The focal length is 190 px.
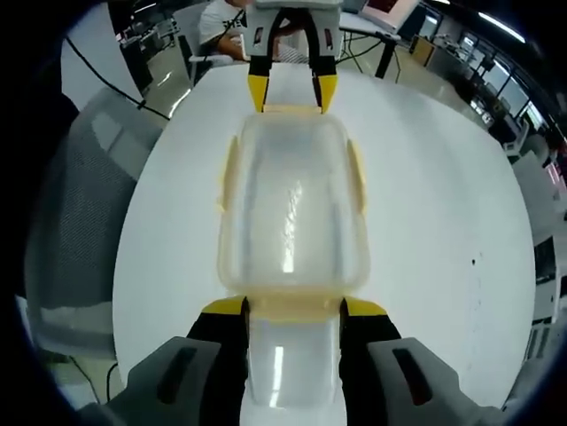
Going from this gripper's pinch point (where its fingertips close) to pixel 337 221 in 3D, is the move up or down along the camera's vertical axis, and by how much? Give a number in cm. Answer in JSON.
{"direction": "up", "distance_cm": 5.0}

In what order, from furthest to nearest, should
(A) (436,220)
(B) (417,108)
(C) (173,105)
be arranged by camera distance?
(C) (173,105) → (B) (417,108) → (A) (436,220)

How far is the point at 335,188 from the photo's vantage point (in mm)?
200

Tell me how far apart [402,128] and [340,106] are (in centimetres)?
13.4

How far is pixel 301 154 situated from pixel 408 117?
0.310 metres

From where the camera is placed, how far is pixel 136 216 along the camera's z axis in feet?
0.711

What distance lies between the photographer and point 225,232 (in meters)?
0.194

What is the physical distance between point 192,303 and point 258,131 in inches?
8.96

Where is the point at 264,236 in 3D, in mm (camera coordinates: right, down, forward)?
(-25, 20, 182)

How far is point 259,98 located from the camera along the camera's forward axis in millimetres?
165

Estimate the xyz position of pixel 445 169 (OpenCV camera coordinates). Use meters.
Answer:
(0.302, -0.089, 0.267)

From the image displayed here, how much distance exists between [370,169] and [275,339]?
0.256 metres

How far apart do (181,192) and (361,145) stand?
11.09 inches

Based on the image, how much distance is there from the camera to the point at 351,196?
0.655 feet

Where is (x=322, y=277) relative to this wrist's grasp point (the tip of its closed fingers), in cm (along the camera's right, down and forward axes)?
(1.9, 0.3, 4.4)

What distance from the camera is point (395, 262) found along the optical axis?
0.204 m

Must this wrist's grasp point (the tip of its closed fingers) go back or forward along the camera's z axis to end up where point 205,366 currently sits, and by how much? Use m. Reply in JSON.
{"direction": "back", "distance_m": 0.084}

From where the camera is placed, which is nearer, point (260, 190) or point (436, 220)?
point (260, 190)

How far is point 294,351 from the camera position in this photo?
0.165 m

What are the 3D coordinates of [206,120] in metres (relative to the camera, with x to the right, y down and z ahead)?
(-0.151, -0.174, 0.287)

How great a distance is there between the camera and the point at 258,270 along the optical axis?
17.1 cm

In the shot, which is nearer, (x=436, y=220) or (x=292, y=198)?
(x=292, y=198)

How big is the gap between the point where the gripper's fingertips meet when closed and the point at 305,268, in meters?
0.045

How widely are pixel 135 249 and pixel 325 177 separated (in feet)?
0.900

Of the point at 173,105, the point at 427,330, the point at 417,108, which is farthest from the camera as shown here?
the point at 173,105

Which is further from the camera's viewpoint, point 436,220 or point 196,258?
point 436,220

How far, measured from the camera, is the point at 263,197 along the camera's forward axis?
0.638 ft
